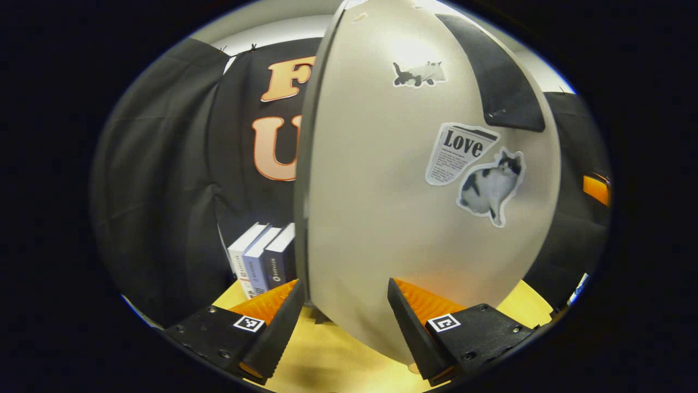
Estimate the distance from the camera to the spot at pixel (217, 220). A rough figure will do. Tell me briefly.
That's 66 cm.
distance camera the spot at pixel (267, 273)
A rough figure will do. Tell me briefly.
27 cm or so.
How far does the spot at pixel (234, 130) lie from the point of view of this shot? A rough figure will do. Tell me briefly.
It's roughly 60 cm from the lens.
quick q: the spot at pixel (317, 241) farther from cam than the spot at pixel (338, 171)? (Y/N)
Y.
